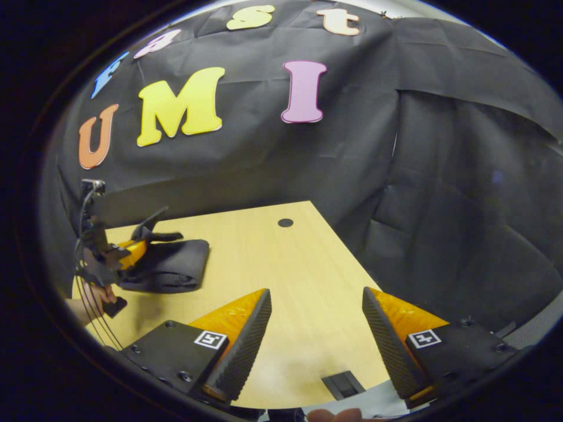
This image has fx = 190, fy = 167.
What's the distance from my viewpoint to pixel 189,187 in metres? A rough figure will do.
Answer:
Approximately 0.70 metres.
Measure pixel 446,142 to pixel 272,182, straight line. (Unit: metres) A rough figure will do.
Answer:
About 0.80 metres, straight-line.
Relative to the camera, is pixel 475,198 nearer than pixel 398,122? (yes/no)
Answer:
Yes
